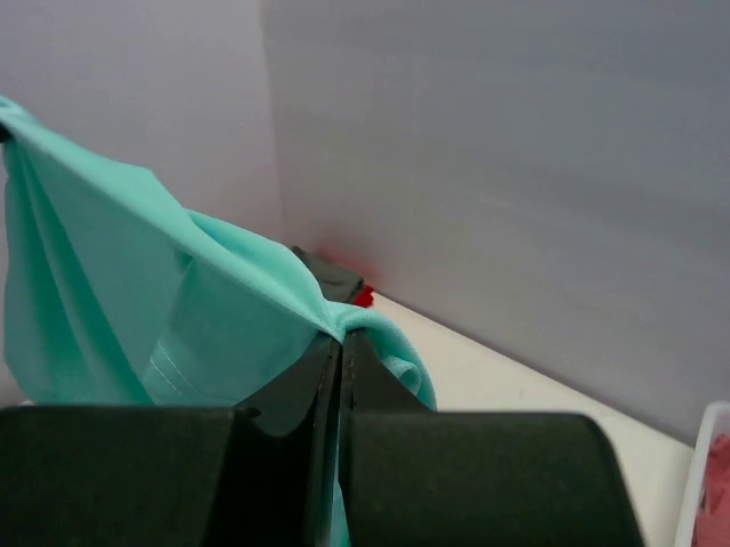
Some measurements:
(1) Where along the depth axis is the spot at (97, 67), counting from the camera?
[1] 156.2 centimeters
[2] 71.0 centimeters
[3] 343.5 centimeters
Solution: 2
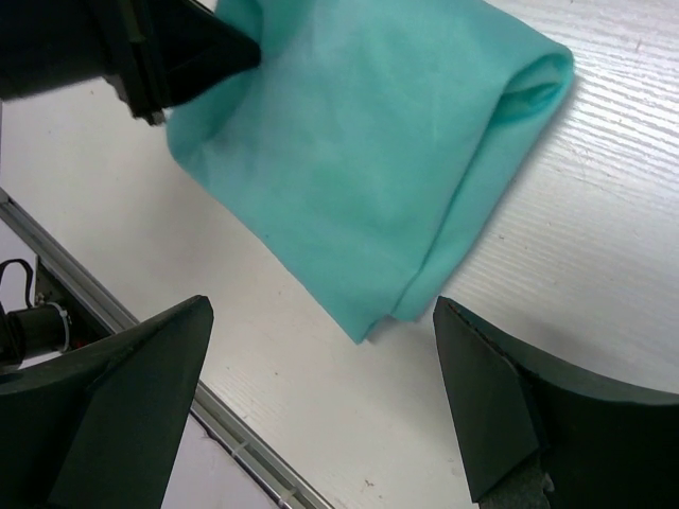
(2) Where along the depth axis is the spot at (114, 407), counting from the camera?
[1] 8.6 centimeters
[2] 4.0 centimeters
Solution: 1
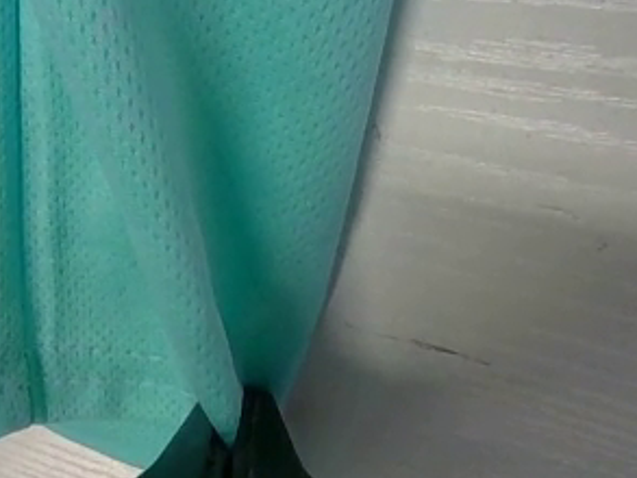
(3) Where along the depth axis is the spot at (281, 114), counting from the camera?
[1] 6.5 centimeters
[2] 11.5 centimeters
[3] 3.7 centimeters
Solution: 2
